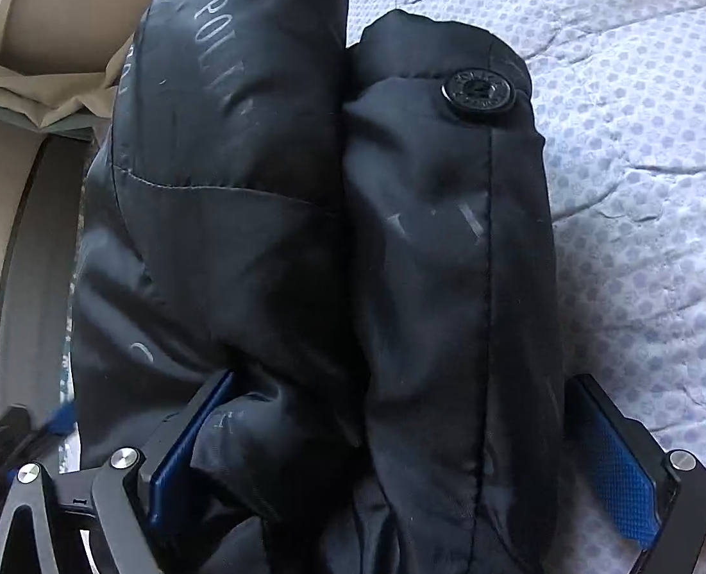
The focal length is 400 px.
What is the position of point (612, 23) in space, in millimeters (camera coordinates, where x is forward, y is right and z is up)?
(99, 92, 97)

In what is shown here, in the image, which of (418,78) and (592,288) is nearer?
(418,78)

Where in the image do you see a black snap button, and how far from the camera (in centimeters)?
(479, 90), 6.7 centimeters

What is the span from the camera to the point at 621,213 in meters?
0.093

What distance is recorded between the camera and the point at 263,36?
0.078 meters

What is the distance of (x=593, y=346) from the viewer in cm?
9.3

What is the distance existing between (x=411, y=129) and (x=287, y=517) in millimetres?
91

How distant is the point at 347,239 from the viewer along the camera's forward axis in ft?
0.275

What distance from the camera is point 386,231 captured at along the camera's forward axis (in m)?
0.072

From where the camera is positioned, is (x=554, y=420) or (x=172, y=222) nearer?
(x=554, y=420)

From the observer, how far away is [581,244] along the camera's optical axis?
0.100 meters

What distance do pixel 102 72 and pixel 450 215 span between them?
3.444 feet

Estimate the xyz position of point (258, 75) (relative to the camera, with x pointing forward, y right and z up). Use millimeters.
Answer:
(77, -22, 46)

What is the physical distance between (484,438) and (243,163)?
7.2 cm

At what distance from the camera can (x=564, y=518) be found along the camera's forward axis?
0.087 meters

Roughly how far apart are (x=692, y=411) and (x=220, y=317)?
118mm

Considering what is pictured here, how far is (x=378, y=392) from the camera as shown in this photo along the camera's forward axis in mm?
77
